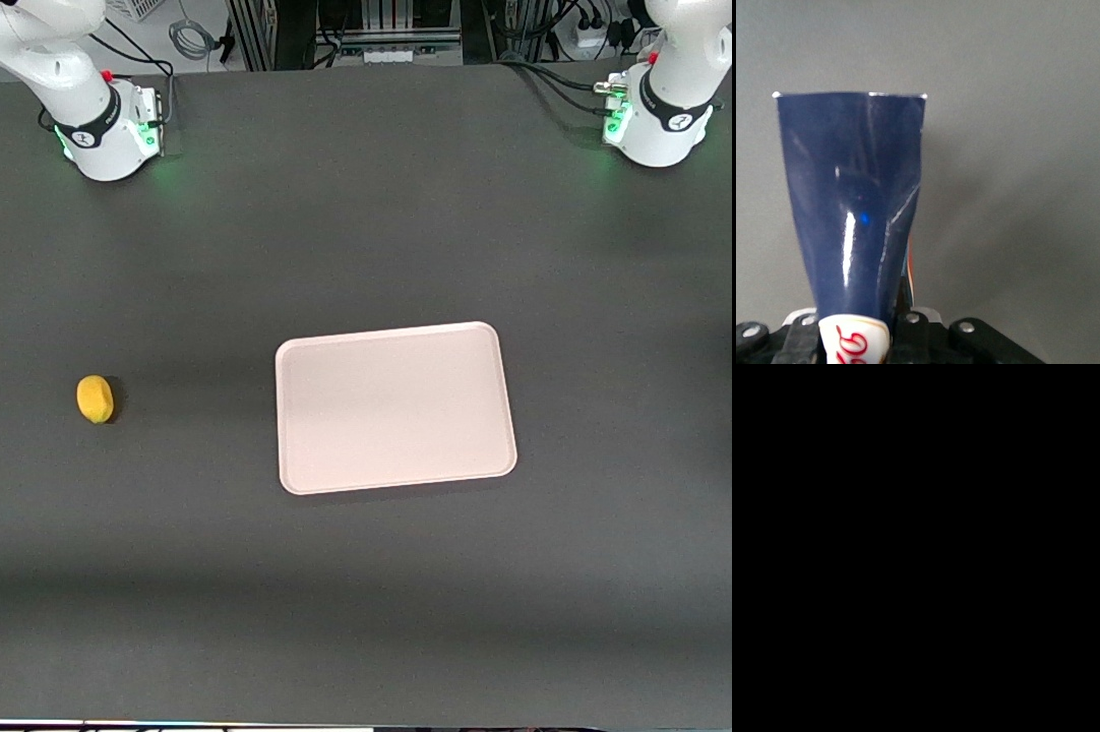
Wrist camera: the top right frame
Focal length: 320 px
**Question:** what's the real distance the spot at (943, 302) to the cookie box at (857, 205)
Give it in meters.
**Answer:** 0.180

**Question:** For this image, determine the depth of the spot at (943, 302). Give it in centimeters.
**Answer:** 24.8

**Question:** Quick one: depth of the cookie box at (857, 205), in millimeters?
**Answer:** 94

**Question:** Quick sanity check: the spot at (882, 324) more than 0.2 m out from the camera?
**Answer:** No.

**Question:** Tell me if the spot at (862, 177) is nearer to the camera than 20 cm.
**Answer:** Yes.

